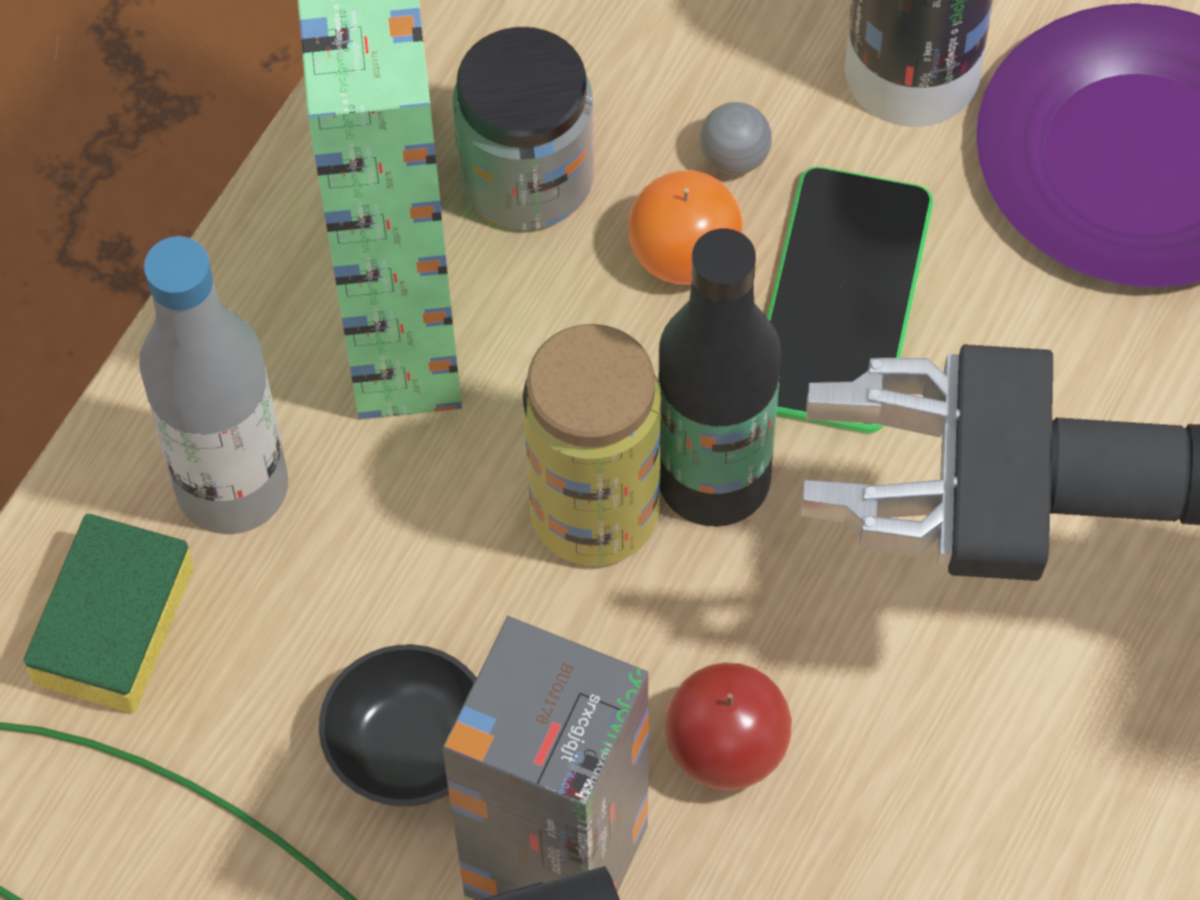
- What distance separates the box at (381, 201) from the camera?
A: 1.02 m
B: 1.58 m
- B
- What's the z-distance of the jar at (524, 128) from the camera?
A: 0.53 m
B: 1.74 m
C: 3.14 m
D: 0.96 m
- B
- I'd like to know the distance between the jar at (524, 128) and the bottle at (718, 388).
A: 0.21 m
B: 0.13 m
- A
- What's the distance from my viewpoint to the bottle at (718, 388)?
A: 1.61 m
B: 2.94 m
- A
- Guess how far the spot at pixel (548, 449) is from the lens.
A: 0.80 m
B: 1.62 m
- B
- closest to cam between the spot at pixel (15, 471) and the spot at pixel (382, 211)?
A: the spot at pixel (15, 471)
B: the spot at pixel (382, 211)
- B
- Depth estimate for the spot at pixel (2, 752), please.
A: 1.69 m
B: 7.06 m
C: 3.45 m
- A
